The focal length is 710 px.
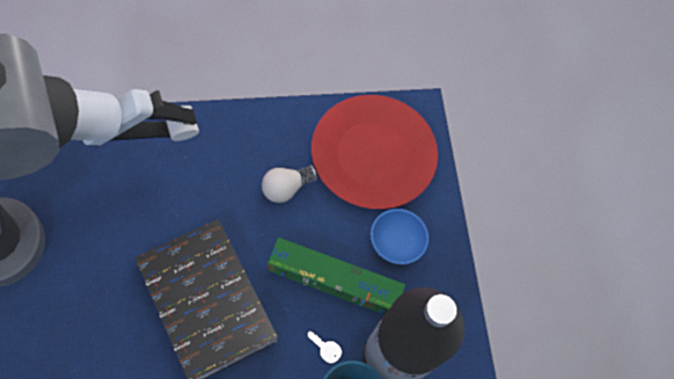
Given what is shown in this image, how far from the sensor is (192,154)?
1.132m

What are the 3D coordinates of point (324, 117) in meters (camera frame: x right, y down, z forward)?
(-0.020, -0.117, 1.160)

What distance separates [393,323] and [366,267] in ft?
0.910

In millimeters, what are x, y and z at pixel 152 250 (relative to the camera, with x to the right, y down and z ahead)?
(-272, 91, 1031)

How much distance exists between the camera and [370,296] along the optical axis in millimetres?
1033

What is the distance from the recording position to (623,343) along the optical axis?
1.897m

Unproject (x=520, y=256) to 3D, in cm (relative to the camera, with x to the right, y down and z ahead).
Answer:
(49.1, 18.0, 196.1)

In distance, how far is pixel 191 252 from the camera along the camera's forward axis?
1.036m

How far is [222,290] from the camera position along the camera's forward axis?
40.13 inches

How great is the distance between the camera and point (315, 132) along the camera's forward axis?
114.8 cm

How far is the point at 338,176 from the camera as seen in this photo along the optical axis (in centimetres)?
113.1

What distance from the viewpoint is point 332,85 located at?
83.22 inches

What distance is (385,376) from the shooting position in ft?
3.099
